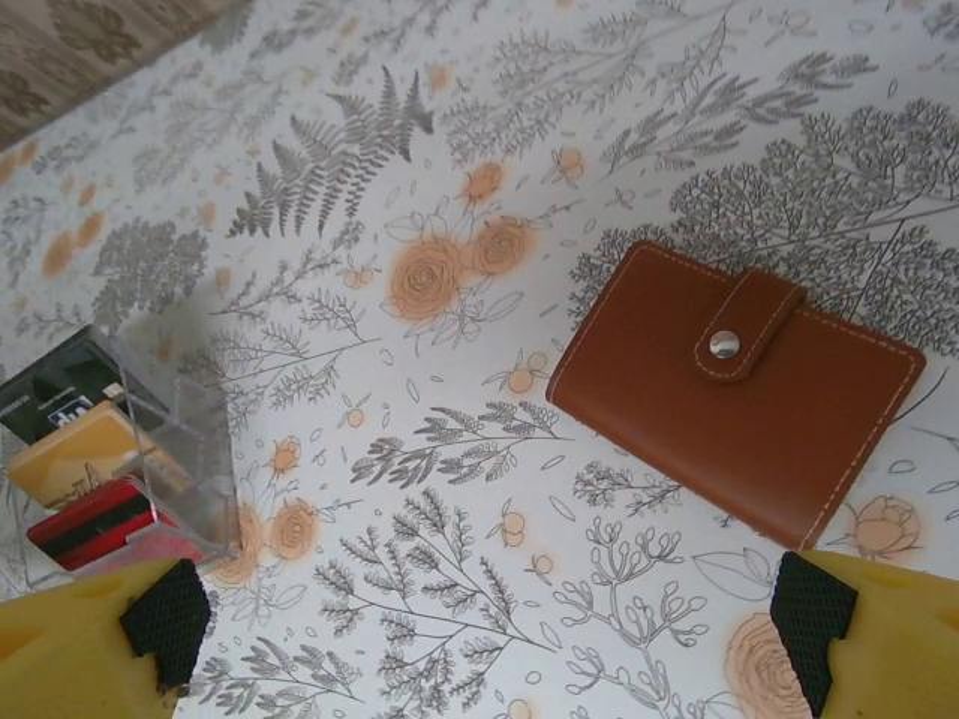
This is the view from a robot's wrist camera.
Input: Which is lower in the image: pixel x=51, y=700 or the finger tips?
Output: Pixel x=51, y=700
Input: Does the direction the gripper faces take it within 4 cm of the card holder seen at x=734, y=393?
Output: No
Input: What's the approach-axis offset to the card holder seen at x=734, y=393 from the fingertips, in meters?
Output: 0.104 m
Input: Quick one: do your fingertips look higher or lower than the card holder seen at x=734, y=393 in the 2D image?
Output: Lower
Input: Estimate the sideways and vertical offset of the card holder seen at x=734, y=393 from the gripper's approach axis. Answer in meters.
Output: Right by 0.084 m and down by 0.022 m
